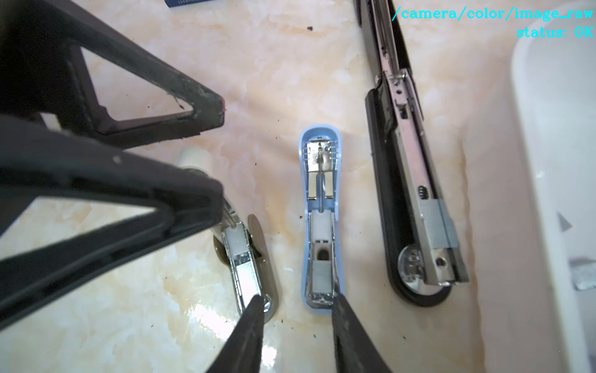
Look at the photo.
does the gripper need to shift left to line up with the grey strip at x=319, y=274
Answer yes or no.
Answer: no
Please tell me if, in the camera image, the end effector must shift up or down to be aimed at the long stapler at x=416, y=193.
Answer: up
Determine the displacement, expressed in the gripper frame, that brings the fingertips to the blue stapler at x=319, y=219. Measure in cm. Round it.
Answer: 2 cm right; 1 cm up; 6 cm forward
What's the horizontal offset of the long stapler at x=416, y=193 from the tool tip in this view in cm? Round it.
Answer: 7 cm right
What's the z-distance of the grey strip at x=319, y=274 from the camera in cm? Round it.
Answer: 13 cm
